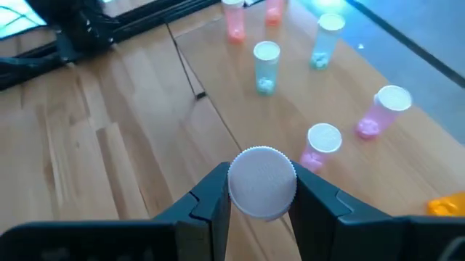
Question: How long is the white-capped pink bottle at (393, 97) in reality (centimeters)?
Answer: Roughly 6.5 centimeters.

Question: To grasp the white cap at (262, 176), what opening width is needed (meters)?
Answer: About 0.026 meters, judging by the image.

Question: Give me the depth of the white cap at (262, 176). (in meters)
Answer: 0.087 meters, roughly.

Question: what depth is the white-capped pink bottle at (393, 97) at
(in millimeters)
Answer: Around 200 millimeters.

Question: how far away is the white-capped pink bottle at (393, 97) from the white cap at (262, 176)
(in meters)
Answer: ~0.174 meters

